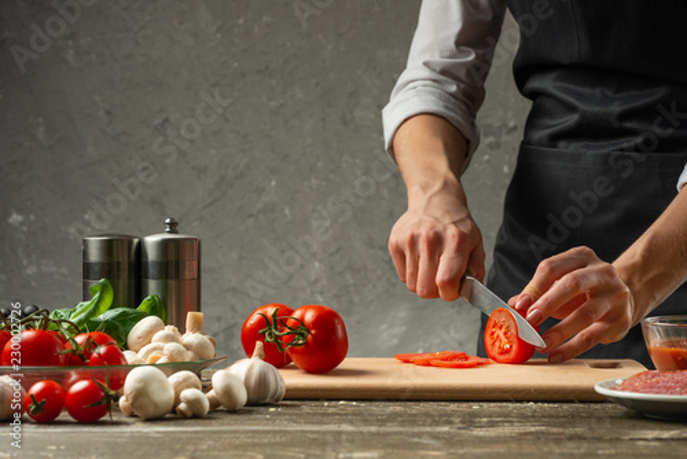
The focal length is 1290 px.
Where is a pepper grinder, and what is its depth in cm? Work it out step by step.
Pixel: (172, 271)
Edge pixels: (165, 220), (182, 330)
Span in pixels = √((182 − 165)² + (330 − 220)²) = 111 px
Real span ≈ 12.7 cm
Distance from the camera = focal length × real span / span in pixels = 1290 × 12.7 / 111 = 147.6 cm
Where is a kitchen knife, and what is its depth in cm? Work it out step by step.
Pixel: (493, 304)
Edge pixels: (463, 282), (544, 344)
Span in pixels = √((544 − 463)² + (344 − 282)²) = 102 px
Real span ≈ 10.9 cm
Distance from the camera = focal length × real span / span in pixels = 1290 × 10.9 / 102 = 137.9 cm
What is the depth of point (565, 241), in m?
1.553
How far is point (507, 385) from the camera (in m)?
1.248
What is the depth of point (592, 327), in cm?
138.3
